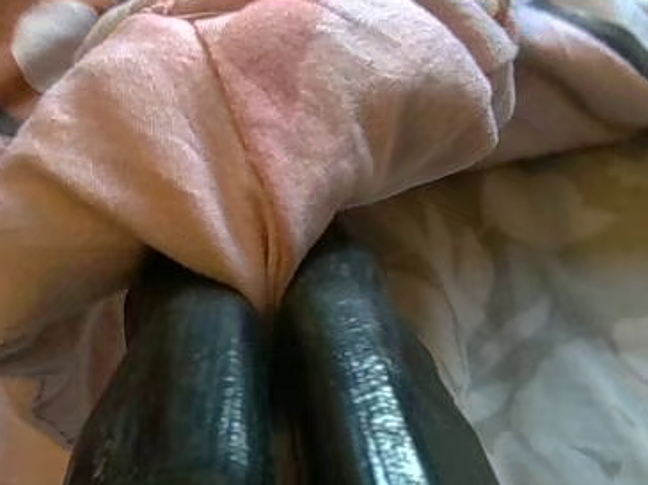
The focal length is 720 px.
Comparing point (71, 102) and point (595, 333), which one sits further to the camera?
point (595, 333)

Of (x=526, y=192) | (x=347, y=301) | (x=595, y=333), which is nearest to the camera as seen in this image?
(x=347, y=301)

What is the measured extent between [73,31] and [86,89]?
0.670ft

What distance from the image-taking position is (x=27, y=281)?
7.8 centimetres

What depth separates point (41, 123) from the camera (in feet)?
0.27

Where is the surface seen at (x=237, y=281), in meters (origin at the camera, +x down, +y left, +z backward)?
(0.004, 0.009, -0.071)

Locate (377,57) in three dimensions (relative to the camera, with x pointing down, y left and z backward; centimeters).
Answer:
(-2.2, -0.6, -8.7)

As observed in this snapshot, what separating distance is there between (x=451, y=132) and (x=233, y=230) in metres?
0.04

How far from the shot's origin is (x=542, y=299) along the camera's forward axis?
282 mm

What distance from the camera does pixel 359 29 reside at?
0.09 m

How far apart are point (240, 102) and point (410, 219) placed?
22.7 centimetres

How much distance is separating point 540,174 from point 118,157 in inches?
10.45

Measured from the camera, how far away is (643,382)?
260 mm

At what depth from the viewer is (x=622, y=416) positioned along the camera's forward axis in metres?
0.25

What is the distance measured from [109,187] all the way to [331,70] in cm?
2.9

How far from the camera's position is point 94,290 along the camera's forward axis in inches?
3.14

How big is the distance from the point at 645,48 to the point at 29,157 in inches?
10.35

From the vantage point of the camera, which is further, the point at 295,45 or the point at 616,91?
the point at 616,91

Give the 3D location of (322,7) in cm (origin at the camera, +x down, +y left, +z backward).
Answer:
(-3.0, 0.1, -9.0)

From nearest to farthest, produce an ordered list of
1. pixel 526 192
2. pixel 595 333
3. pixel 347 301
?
pixel 347 301 < pixel 595 333 < pixel 526 192

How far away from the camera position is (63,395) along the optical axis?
0.10 metres

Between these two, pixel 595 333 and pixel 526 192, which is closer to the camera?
pixel 595 333

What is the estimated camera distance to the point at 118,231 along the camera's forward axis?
0.07 m
